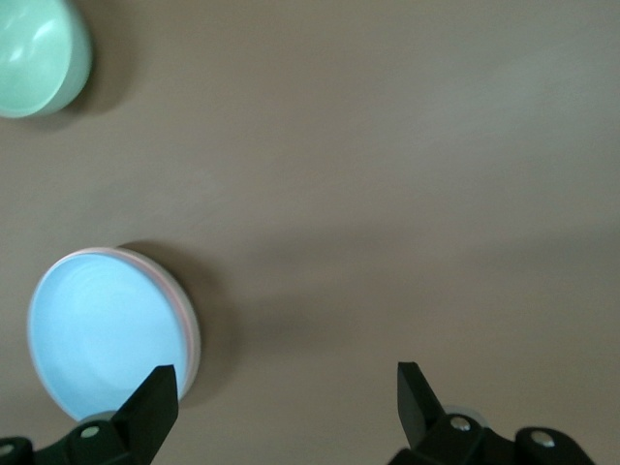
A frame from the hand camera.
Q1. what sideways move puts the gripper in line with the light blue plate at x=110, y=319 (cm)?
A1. From here, 20 cm to the left.

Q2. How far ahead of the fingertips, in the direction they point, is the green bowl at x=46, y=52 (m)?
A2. I'd say 0.26 m.

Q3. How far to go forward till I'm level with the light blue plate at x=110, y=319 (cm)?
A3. Looks like 23 cm.

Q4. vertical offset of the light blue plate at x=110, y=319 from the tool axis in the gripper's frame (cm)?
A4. You'd move 6 cm down.

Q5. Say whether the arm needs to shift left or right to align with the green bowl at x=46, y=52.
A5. Looks like left.

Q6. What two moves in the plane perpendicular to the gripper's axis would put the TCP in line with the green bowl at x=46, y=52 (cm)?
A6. It's 27 cm to the left and 22 cm up in the gripper's frame.

